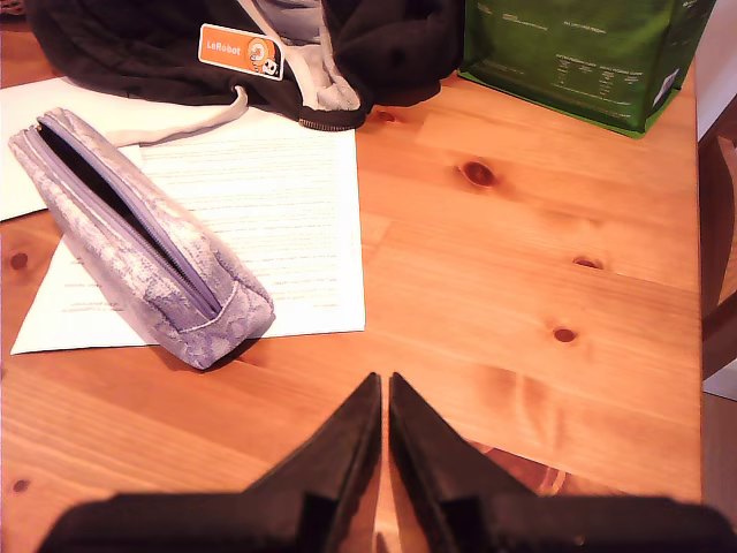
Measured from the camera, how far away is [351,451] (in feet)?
0.296

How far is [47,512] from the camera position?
9.54 inches

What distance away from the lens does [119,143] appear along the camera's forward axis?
41.4 centimetres

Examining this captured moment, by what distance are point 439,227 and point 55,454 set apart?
25.2 centimetres

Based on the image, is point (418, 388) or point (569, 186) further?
point (569, 186)

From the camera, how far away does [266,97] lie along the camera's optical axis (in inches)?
17.63

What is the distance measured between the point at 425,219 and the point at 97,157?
0.200m

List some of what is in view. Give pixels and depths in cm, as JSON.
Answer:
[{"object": "zipper", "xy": [93, 198], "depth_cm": 28.2}, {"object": "zip bag", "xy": [138, 242], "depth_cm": 26.9}]

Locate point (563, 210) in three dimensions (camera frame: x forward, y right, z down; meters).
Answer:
(0.358, 0.128, -0.047)

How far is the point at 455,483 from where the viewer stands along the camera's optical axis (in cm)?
8.1

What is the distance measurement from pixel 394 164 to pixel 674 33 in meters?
0.218

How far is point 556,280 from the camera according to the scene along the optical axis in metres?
0.320

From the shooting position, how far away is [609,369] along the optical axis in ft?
0.922

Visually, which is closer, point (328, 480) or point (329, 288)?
point (328, 480)

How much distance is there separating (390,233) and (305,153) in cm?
10.7

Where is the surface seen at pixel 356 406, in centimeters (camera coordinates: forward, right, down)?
(10.9, -0.4, 2.6)

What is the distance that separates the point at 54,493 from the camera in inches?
9.75

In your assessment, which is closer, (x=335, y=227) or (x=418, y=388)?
(x=418, y=388)
